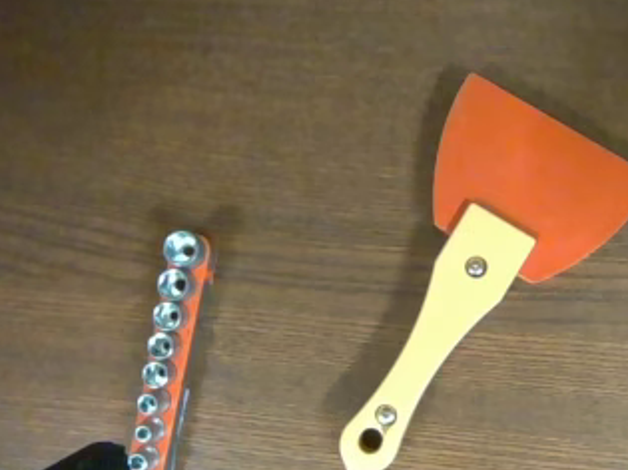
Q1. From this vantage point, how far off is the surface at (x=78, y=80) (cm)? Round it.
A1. Approx. 35 centimeters.

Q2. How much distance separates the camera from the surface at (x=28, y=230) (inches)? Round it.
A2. Approx. 13 inches.

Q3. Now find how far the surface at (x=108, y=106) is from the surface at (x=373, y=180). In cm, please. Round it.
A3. Approx. 14 centimeters.

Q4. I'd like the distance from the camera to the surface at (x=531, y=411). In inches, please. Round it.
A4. Approx. 11 inches.

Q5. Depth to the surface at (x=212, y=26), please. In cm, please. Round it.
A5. Approx. 34 centimeters.

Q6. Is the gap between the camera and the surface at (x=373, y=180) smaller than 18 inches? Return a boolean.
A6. True

